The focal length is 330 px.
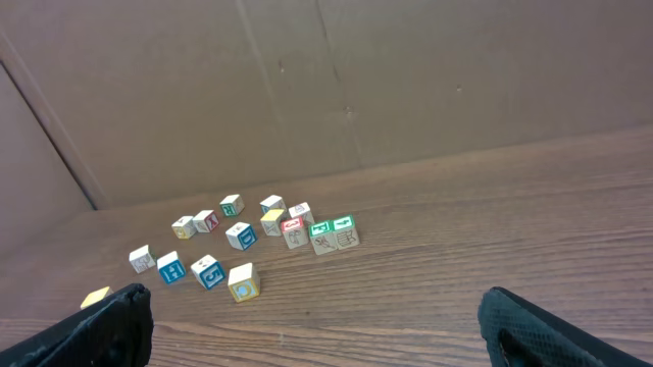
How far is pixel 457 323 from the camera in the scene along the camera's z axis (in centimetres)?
28.9

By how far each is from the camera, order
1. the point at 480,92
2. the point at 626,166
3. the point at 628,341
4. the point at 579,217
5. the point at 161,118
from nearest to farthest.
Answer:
the point at 628,341 < the point at 579,217 < the point at 626,166 < the point at 480,92 < the point at 161,118

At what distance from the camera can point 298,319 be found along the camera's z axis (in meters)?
0.350

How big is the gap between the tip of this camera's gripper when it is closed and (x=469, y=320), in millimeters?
247

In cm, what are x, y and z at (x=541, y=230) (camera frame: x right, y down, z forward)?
(23.7, 5.3, 35.7)

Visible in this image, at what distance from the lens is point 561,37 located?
18.41 inches

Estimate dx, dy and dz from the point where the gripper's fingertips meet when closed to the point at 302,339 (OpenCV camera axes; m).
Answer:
(-0.020, 0.120, 0.229)

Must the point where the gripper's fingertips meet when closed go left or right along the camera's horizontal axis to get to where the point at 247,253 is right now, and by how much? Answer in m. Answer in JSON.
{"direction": "left", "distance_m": 0.114}

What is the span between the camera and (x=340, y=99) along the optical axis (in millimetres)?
605

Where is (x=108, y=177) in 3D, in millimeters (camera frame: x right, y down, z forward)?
(-602, -11, 920)

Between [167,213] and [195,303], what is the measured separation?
15.49 inches

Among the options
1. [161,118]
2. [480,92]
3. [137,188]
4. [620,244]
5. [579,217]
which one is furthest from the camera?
[137,188]

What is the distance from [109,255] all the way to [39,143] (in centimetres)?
53.3

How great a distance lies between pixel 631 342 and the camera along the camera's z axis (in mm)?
234

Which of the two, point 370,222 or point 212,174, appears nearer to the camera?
point 370,222

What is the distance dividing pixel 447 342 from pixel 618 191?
28.4 cm

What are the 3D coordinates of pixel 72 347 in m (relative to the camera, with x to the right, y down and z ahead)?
(-0.047, 0.031, 0.062)

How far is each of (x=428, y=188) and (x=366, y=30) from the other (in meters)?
0.274

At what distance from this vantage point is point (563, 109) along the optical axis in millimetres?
508

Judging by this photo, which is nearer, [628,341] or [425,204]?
[628,341]

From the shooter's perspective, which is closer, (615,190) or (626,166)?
(615,190)

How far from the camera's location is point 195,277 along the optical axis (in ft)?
1.570

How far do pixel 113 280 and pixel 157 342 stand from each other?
22.6cm

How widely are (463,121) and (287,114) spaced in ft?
1.063

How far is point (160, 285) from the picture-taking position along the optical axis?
488mm

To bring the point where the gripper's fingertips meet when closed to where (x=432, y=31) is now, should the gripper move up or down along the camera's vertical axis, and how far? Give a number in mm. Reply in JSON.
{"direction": "up", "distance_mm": 269}

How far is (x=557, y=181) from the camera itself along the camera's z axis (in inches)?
16.68
